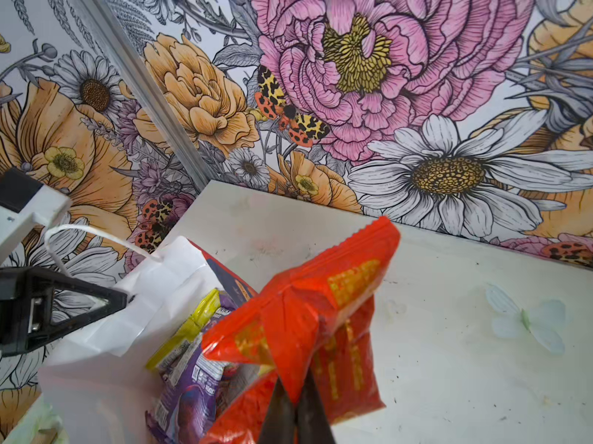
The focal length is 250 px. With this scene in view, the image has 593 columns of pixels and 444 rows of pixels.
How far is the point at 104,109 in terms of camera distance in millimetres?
535

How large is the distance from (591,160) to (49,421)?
0.94 m

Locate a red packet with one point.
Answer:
[304, 307]

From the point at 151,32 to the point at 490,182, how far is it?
64.2 cm

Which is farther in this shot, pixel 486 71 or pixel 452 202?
pixel 452 202

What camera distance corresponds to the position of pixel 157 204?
26.70 inches

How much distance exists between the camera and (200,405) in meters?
0.23

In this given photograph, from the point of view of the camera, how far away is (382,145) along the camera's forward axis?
43.1 centimetres

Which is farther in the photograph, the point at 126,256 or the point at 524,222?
the point at 126,256

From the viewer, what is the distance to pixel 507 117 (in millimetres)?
322

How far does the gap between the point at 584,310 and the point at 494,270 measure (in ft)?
0.38

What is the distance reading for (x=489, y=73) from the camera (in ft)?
0.99

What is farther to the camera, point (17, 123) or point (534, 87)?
point (17, 123)

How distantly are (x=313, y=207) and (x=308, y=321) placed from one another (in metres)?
0.54

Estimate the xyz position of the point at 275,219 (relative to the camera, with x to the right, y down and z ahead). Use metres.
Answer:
(-0.052, -0.004, 0.616)

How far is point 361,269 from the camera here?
0.09m

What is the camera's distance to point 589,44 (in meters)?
0.25

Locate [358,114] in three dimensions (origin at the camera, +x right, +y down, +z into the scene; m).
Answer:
(0.099, -0.161, 0.411)
